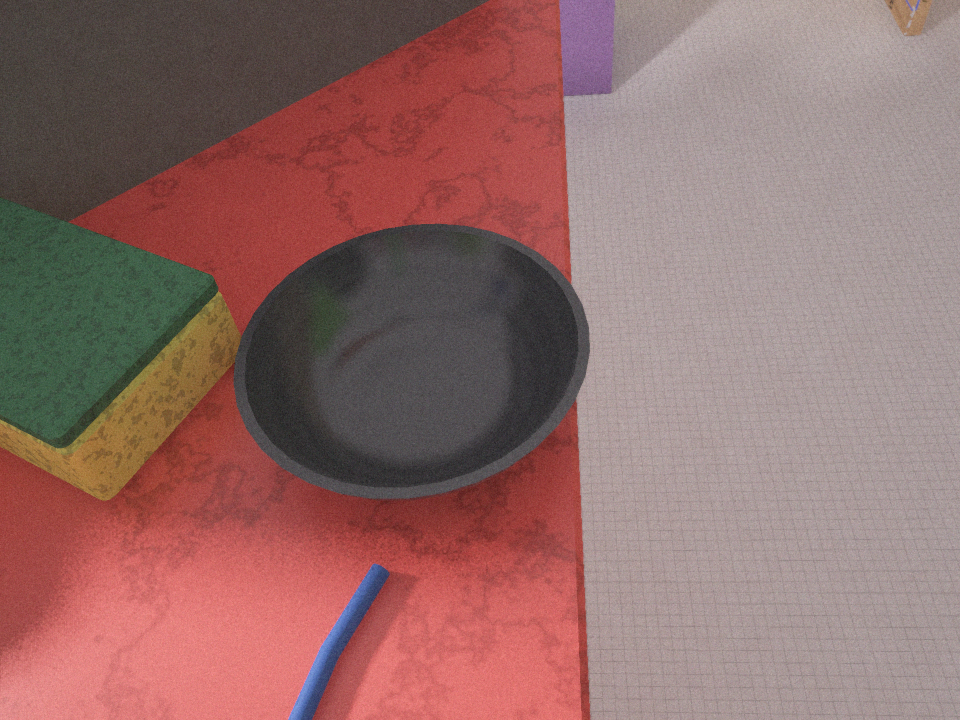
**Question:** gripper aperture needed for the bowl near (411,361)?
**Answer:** Approx. 9.3 centimetres.

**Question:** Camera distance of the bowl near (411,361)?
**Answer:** Approx. 24.6 centimetres.

